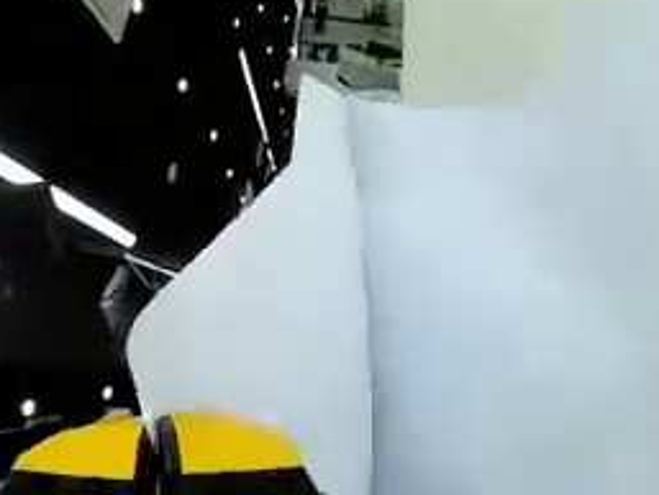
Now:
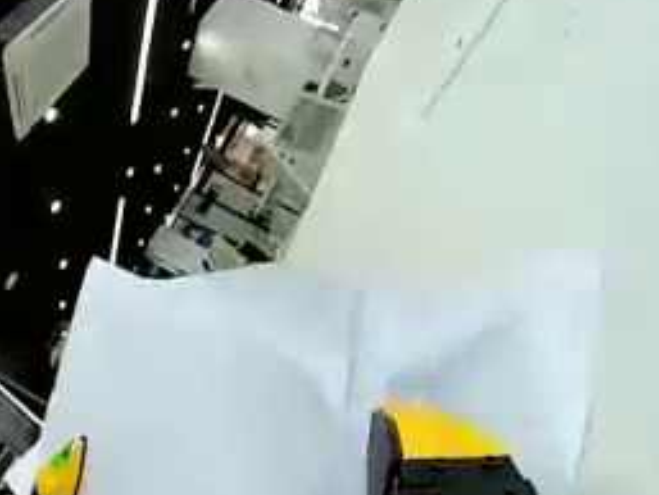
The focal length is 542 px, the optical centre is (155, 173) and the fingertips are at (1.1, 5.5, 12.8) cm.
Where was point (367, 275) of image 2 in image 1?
[491, 24]
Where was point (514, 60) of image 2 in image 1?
out of view
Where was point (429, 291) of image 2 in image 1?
[565, 15]
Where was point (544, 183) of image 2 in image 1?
out of view
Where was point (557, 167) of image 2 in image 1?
out of view
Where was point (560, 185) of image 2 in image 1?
out of view
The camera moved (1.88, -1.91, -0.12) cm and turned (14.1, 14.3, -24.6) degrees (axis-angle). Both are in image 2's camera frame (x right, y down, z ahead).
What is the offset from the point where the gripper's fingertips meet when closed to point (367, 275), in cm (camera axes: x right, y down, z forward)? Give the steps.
In image 1: (491, 24)
Lens distortion: too large to triangulate
Depth by eye: about 31.4 cm
Right of the camera: about 13.2 cm
Down from the camera: about 6.3 cm
Offset = (right, down, depth) - fingertips = (13.2, 6.3, 31.4) - (1.1, 5.5, 12.8) = (12.1, 0.8, 18.6) cm
Between the fingers? no
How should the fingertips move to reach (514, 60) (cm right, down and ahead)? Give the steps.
In image 1: out of view, so can't triangulate
Depth by eye: about 21.7 cm
Right of the camera: about 17.4 cm
Down from the camera: about -5.5 cm
Offset = (right, down, depth) - fingertips = (17.4, -5.5, 21.7) - (1.1, 5.5, 12.8) = (16.3, -11.0, 8.9) cm
Between the fingers? no
